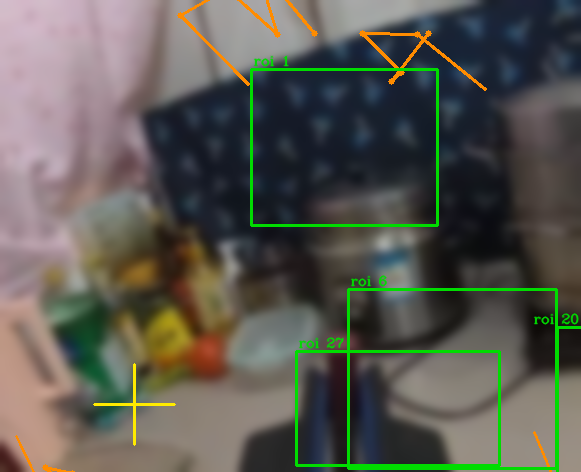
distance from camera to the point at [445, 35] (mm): 931
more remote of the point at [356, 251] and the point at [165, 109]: point at [165, 109]
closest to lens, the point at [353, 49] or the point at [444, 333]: point at [444, 333]
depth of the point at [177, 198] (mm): 1313
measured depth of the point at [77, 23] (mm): 1027
